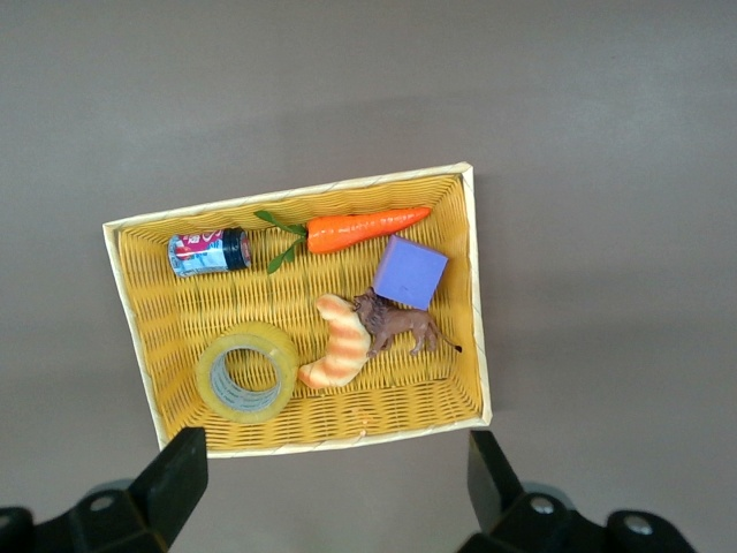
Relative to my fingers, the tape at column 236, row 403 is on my left.
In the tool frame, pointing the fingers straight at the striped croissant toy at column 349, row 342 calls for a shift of 1.1 centimeters left and 5.6 centimeters down.
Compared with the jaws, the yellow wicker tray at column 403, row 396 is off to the right.
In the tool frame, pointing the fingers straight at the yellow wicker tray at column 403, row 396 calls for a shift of 5.4 centimeters right and 12.8 centimeters down.
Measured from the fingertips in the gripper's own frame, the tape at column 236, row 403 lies 14.5 centimeters left, 13.0 centimeters down and 35.1 centimeters forward.
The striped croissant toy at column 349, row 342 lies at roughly 51.7 centimeters from the camera.
